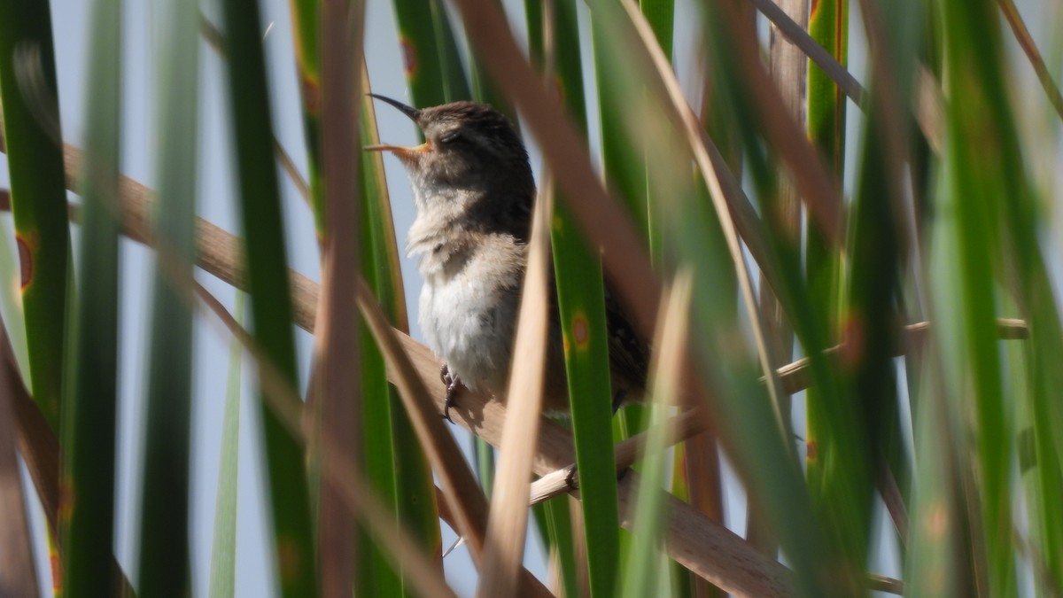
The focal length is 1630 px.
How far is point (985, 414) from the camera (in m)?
0.238
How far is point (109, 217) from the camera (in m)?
0.231
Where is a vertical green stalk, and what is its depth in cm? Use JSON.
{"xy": [392, 300], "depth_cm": 35.0}
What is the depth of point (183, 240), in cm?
22.4
